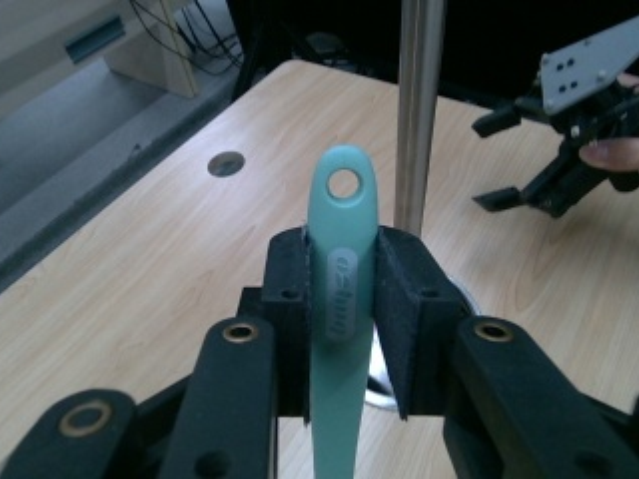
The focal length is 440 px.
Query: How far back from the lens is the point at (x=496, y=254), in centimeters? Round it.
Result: Around 43 cm.
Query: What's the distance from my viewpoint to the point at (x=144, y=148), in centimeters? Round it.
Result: The depth is 154 cm.
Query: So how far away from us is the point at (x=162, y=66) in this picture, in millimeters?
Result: 1674 mm from the camera.
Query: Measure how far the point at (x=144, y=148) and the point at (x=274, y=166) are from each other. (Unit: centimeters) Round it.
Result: About 118 cm.
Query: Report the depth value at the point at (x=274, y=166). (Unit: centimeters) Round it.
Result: 55 cm.
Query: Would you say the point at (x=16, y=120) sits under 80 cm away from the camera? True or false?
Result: False
